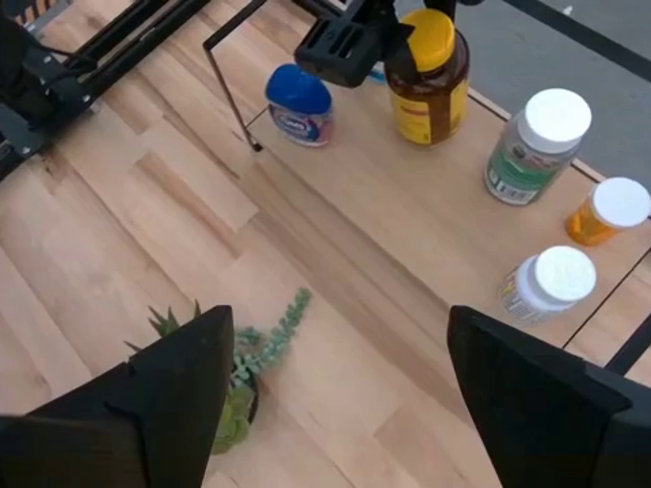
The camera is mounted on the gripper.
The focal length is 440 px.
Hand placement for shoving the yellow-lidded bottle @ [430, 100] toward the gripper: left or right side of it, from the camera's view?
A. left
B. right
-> B
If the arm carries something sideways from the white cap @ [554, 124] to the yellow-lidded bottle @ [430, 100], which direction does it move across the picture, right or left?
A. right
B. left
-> B
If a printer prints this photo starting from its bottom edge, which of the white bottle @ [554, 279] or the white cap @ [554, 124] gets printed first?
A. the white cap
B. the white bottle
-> B
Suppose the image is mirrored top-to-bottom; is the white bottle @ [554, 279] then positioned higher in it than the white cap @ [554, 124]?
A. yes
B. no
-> A
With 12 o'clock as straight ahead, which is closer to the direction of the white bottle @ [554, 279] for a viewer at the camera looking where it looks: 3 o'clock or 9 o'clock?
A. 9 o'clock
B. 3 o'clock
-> B
